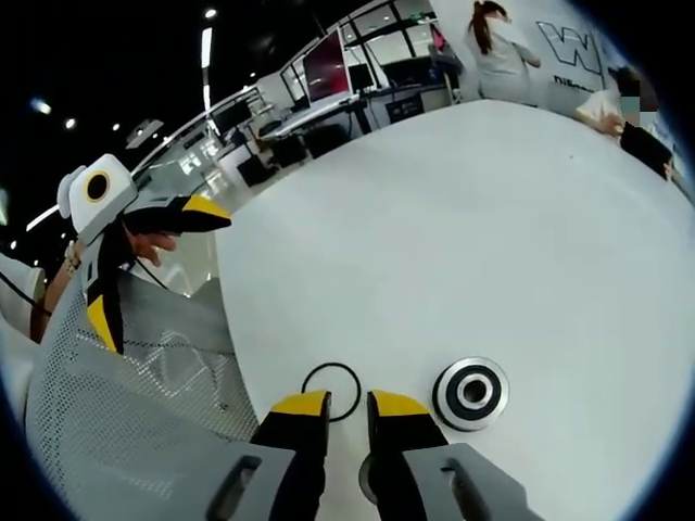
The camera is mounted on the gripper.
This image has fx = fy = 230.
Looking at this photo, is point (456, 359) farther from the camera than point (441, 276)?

no

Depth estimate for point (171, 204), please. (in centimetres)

14.4 centimeters

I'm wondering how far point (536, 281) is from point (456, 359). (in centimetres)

9.5 centimeters

